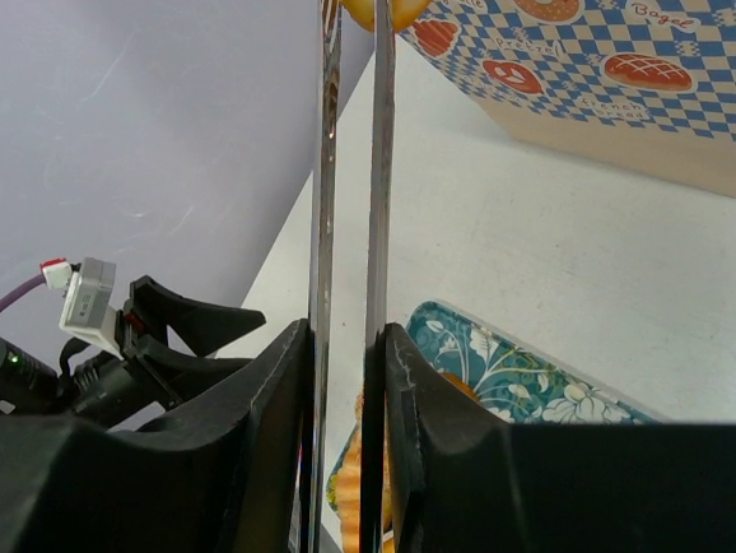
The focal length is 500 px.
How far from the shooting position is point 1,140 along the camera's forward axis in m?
0.631

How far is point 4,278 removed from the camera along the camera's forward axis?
0.683 metres

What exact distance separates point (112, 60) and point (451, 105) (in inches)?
18.17

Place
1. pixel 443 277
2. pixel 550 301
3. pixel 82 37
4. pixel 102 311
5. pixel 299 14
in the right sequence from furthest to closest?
pixel 299 14
pixel 82 37
pixel 443 277
pixel 550 301
pixel 102 311

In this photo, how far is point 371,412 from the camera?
0.129 metres

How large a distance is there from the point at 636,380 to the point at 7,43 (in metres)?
0.782

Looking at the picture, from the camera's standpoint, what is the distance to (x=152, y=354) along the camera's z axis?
376mm

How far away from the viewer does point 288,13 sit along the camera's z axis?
0.782m

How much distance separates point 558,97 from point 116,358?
40.5 cm

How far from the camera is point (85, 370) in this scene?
1.300ft

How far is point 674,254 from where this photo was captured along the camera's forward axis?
16.66 inches

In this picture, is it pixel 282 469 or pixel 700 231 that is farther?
pixel 700 231

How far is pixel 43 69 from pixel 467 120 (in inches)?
21.49

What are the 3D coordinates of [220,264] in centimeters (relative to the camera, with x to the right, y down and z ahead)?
(-25.4, -2.1, 86.3)

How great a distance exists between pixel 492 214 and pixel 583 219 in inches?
4.17

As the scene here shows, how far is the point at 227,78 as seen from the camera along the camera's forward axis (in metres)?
0.762

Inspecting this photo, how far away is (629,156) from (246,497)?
0.472 meters

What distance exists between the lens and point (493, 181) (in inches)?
22.85

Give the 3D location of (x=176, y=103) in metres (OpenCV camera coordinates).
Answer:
(-0.283, -0.255, 0.733)

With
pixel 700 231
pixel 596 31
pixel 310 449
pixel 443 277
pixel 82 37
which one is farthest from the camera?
pixel 82 37

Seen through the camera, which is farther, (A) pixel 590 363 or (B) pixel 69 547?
(A) pixel 590 363

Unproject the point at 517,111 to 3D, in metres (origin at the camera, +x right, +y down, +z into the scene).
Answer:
(0.143, -0.158, 0.474)
